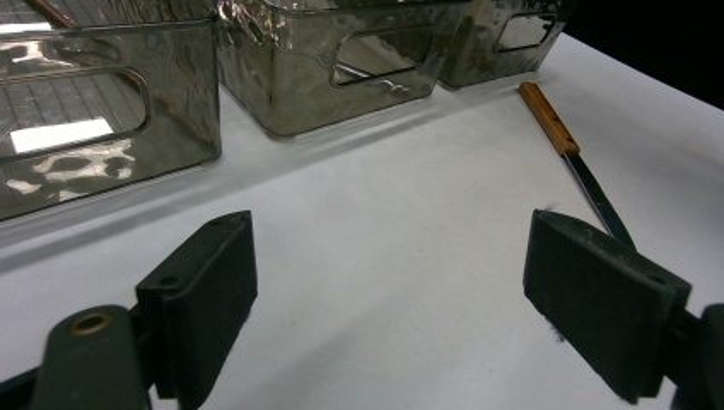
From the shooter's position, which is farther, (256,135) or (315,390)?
(256,135)

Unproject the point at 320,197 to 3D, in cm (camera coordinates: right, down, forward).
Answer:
(-2.3, -0.4, 20.2)

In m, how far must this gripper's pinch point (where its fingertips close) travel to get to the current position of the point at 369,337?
0.062

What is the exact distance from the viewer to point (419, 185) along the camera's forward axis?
22.6 cm

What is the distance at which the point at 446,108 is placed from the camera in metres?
0.297

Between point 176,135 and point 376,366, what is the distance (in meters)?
0.137

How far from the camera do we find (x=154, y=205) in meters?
0.174

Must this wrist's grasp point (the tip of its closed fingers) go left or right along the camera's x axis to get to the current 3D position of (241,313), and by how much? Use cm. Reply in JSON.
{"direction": "left", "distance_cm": 3.8}

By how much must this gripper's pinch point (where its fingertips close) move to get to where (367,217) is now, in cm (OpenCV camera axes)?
(-0.6, -0.1, 8.5)

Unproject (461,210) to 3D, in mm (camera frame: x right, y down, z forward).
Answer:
(59, 3, 218)

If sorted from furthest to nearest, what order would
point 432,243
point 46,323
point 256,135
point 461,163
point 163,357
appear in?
point 461,163, point 256,135, point 432,243, point 46,323, point 163,357

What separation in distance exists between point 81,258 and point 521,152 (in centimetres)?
27.2

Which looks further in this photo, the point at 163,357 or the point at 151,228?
the point at 151,228

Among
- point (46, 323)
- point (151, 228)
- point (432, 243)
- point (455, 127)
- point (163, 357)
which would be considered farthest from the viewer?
point (455, 127)

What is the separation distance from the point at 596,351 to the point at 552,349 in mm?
103

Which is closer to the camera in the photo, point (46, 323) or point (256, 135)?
point (46, 323)

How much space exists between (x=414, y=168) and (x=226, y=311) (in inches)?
6.94

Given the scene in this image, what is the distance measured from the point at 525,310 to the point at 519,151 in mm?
140

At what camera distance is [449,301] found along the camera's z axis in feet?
0.566

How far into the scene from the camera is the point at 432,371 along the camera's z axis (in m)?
0.148

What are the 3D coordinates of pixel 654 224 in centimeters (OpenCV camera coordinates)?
(19.9, 1.3, 25.0)

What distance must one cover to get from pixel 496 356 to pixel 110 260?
16.7cm

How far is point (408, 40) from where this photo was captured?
237 mm

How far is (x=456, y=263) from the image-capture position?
189mm

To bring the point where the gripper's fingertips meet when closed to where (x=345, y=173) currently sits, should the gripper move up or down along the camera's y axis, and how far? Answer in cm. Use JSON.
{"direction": "up", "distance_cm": 2.6}

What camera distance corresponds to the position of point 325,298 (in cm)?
16.1

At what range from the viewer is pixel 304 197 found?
0.199 meters
